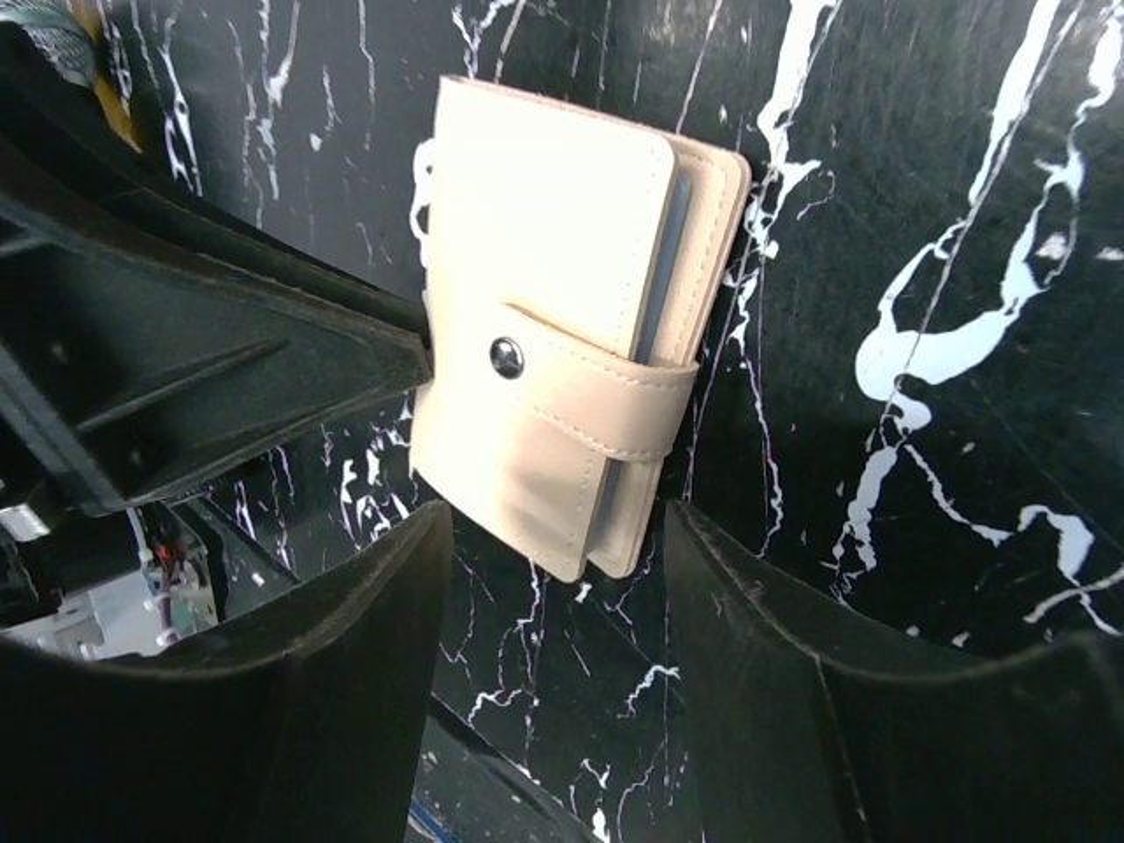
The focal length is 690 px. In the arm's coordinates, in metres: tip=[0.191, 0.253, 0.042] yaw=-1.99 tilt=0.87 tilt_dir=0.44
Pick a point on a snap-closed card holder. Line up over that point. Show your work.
Snap-closed card holder: at (583, 223)
Going straight down, the gripper lands at: (588, 503)
Error right in the picture ≈ -0.001 m
Error up in the picture ≈ 0.061 m
Picture right, in the arm's axes = (cos(yaw), sin(yaw)) = (cos(-1.99), sin(-1.99)) = (-0.407, -0.913)
Picture up, in the arm's axes = (-sin(yaw), cos(yaw)) = (0.913, -0.407)
Move = error right × picture right + error up × picture up = -0.001 × (-0.407, -0.913) + 0.061 × (0.913, -0.407) = (0.056, -0.024) m
New position = tip + move = (0.191, 0.253) + (0.056, -0.024) = (0.247, 0.229) m
Distance to move = √(0.056² + (-0.024)²) = 0.061 m
Lined up before moving (within 0.02 m)? 0.061 ≥ 0.02, so no
